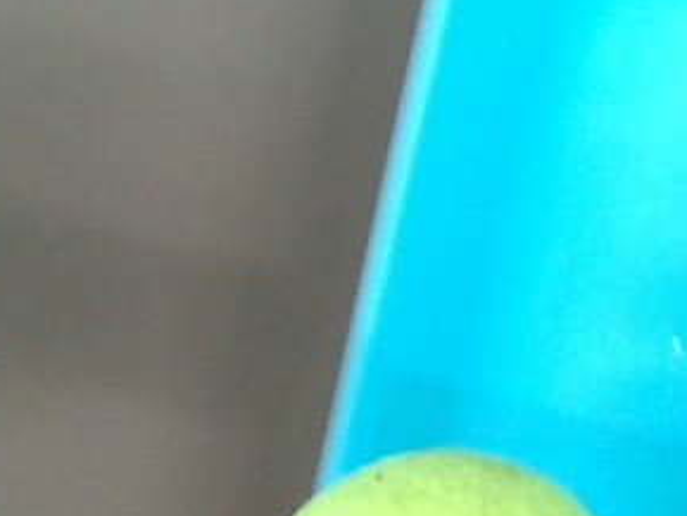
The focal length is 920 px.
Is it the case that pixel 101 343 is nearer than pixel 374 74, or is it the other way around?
pixel 374 74

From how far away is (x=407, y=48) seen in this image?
0.362m

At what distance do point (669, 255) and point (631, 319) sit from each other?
1.25 inches

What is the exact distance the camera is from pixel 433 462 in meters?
0.149

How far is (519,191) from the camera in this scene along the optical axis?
0.369 meters

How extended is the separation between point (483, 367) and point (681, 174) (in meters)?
0.116

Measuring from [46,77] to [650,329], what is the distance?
0.870ft

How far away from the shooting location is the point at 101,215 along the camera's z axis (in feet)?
1.310

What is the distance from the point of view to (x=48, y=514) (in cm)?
43.7

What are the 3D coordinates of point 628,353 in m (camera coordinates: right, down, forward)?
(0.121, 0.041, 0.378)

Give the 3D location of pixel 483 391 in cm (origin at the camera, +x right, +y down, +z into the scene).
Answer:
(6.1, 5.7, 39.2)

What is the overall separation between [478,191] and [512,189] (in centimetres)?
2.1

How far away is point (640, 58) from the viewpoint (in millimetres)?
346

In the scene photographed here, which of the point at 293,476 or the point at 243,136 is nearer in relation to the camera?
the point at 243,136

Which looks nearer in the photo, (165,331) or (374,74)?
(374,74)

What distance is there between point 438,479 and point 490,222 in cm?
23.6

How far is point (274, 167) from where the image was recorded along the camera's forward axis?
382 mm

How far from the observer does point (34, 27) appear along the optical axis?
0.385m

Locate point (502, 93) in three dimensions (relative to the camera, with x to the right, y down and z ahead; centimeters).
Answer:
(6.2, -6.4, 35.2)

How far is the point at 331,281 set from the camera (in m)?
0.390

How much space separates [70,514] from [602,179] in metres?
0.278
